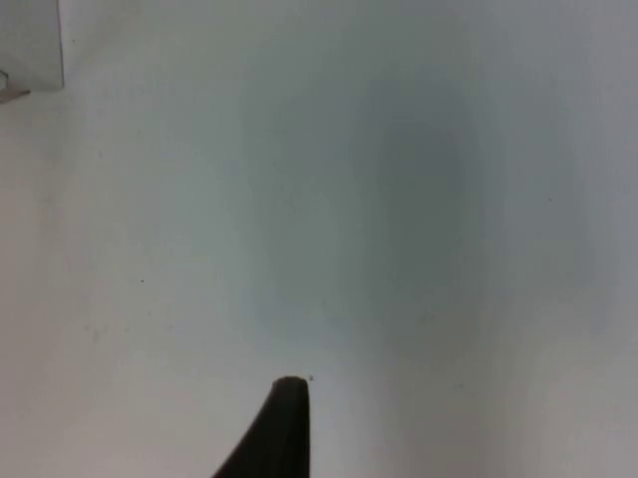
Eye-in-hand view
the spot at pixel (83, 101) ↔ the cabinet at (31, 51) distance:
4 cm
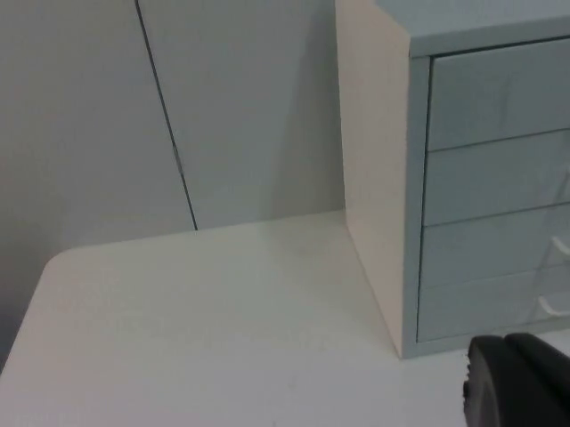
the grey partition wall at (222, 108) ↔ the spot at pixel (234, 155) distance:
7 cm
